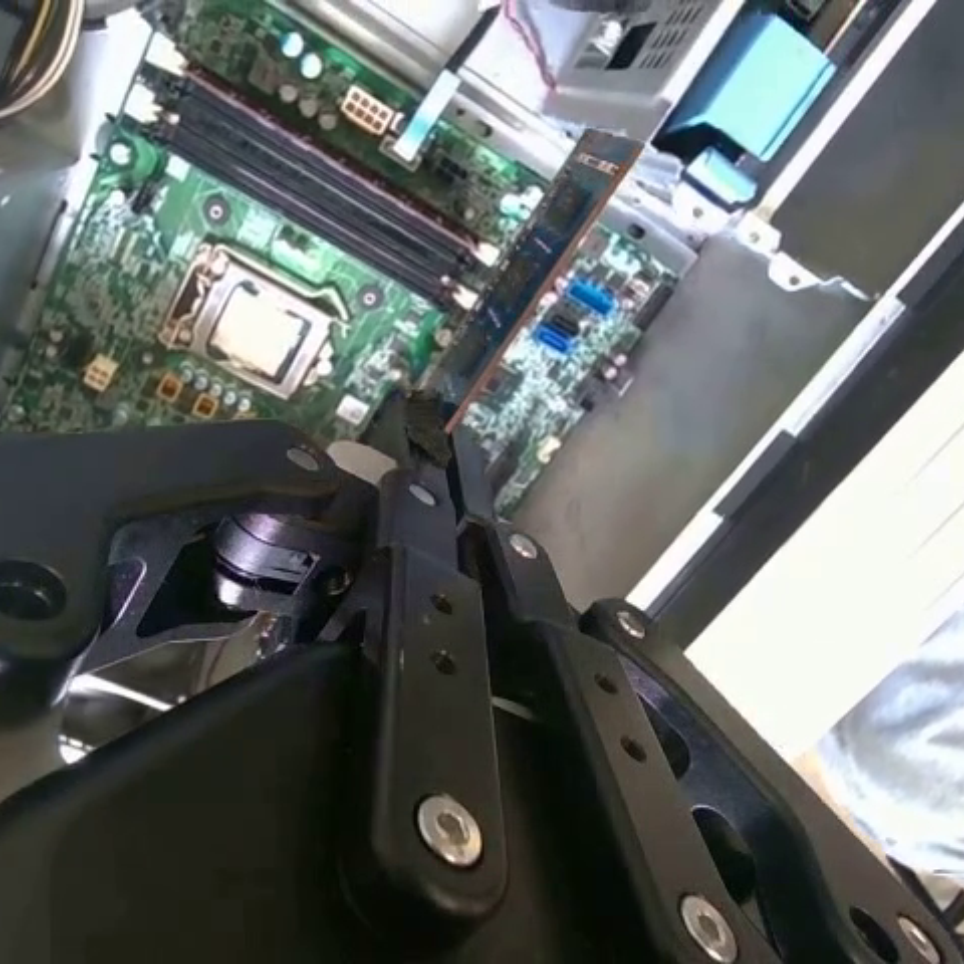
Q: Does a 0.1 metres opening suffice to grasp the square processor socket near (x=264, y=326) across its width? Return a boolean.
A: True
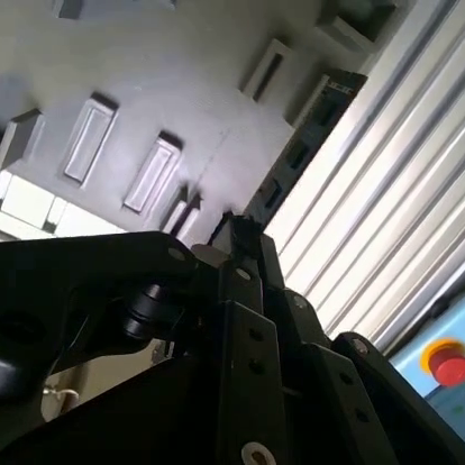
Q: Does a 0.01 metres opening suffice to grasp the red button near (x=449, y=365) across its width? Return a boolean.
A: False
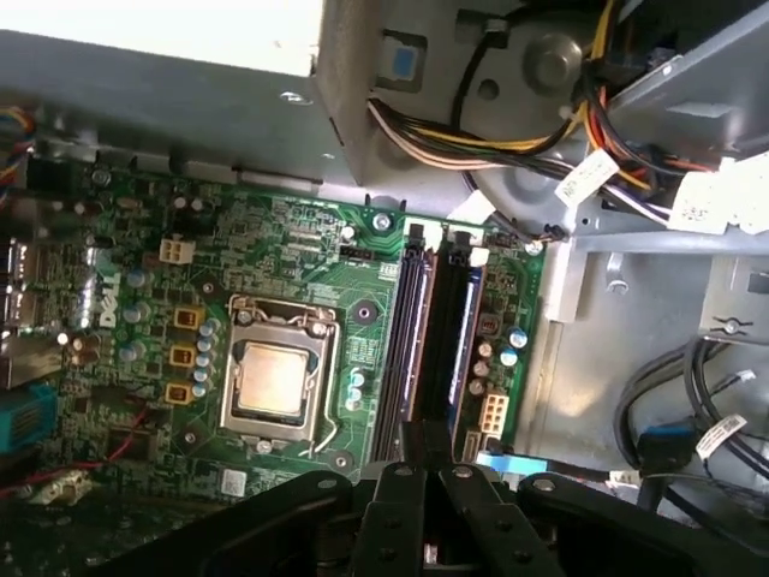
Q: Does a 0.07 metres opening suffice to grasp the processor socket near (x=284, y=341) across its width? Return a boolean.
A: True
